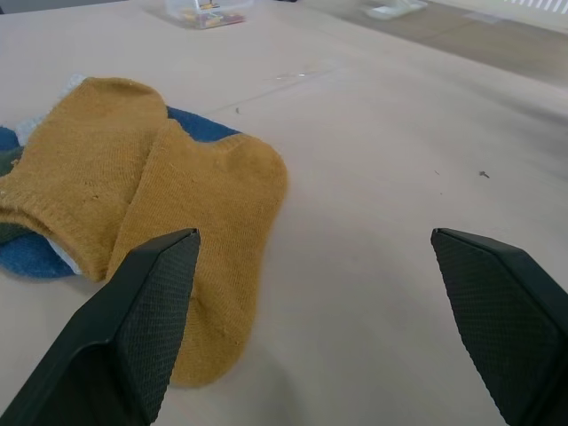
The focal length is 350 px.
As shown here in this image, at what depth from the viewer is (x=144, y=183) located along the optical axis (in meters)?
0.162

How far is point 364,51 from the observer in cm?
42.3

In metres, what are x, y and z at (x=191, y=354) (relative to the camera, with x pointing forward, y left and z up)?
(0.131, 0.035, -0.053)

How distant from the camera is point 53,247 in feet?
0.507

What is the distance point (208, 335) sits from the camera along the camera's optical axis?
13.6 centimetres

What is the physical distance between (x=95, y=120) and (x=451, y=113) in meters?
0.288

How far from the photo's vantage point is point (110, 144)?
0.588 feet

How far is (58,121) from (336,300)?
0.595ft

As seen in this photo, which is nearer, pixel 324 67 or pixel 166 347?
pixel 166 347

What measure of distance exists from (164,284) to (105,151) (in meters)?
0.128

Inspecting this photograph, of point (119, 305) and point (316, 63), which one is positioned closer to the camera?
point (119, 305)

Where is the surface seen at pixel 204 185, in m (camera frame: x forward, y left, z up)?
(0.184, 0.042, 0.015)

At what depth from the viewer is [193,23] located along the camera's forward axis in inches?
17.62

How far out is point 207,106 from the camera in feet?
0.959

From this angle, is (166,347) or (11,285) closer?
(166,347)

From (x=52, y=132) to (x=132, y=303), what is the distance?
0.554 feet

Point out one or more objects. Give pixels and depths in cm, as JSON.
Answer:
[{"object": "mustard sock", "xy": [214, 223], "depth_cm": 17.2}]

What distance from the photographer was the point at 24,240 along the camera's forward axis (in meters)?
0.164
